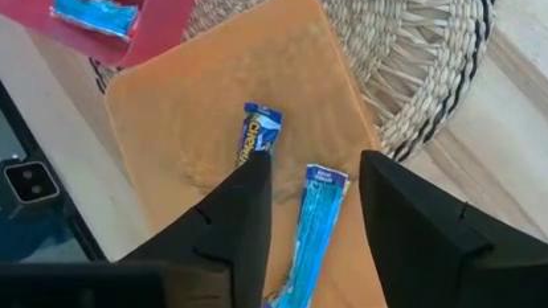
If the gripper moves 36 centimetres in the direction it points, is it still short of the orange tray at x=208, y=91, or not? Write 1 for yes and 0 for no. 0
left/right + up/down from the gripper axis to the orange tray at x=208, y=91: 7.8 centimetres to the left and 7.2 centimetres down
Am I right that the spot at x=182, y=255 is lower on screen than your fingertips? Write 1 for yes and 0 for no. 1
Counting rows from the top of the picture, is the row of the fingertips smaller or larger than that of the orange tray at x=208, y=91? larger
